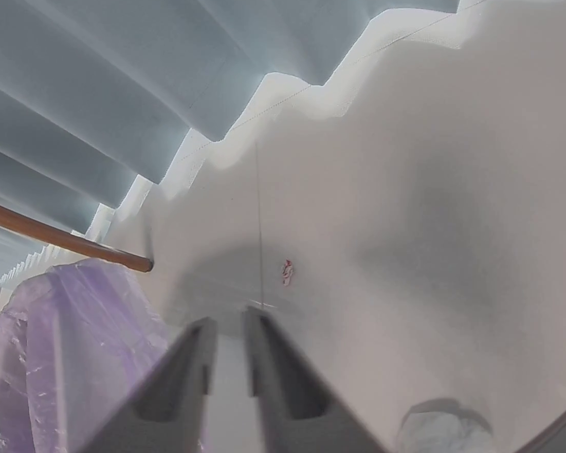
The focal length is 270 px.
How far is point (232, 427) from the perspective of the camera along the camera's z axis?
28.3 cm

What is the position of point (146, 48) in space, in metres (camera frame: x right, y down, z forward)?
(-0.180, -0.239, 0.280)

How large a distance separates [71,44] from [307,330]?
542 mm

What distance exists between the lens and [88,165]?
0.520 m

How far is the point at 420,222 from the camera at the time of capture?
0.269 m

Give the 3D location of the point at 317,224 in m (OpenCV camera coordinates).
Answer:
(0.043, -0.001, 0.331)

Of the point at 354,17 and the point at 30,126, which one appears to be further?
the point at 30,126

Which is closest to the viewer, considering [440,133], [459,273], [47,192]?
[459,273]

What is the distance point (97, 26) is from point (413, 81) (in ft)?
1.392

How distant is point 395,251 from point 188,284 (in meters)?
0.302

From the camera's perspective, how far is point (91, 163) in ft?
1.715

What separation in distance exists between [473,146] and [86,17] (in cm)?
47.9

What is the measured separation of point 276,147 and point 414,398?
367 mm

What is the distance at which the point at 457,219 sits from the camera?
25.0cm

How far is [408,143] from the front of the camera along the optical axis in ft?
0.991

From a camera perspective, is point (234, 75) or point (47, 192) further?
point (47, 192)

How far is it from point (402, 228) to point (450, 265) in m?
0.061

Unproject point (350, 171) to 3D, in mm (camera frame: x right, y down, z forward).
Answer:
(87, -67, 333)

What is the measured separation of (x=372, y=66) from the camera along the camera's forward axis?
36.6cm

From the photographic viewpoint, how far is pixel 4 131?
1.138ft

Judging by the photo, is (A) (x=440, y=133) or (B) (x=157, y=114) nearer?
(A) (x=440, y=133)

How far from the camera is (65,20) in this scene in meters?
0.191

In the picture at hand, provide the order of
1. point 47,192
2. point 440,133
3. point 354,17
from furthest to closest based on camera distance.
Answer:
point 47,192 > point 354,17 > point 440,133
